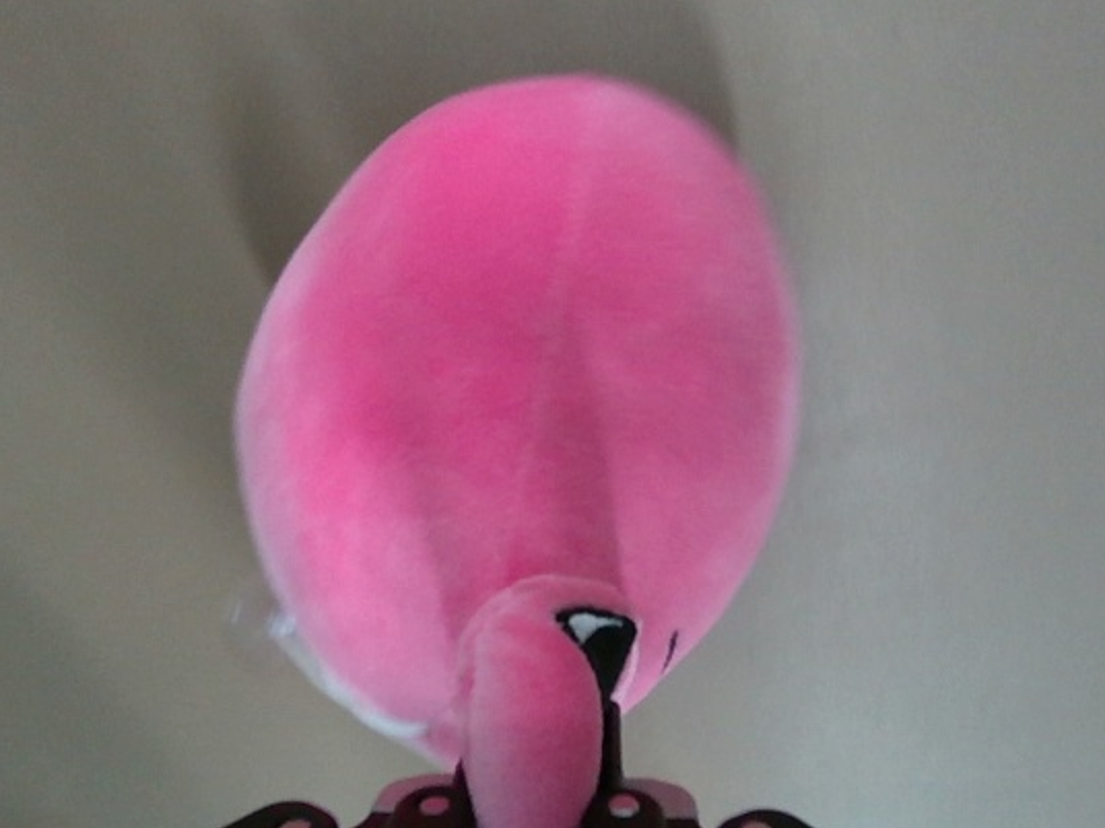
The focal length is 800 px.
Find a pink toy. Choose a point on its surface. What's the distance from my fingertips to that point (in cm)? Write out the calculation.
Where the fingertips would meet: pixel (547, 782), depth ≈ 16.4 cm
Pink toy: pixel (520, 388), depth ≈ 15.8 cm
Ahead = object depth - fingertip depth = 15.8 - 16.4 = -0.6 cm
Right of the fingertips ≈ -0.5 cm
Down from the fingertips ≈ -8.0 cm
Straight-line distance = sqrt(ahead^2 + right^2 + down^2) = sqrt((-0.6)^2 + (-0.5)^2 + (-8.0)^2) = 8.0 cm
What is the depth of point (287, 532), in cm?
16.5
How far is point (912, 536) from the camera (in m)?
0.292
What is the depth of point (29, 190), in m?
0.244
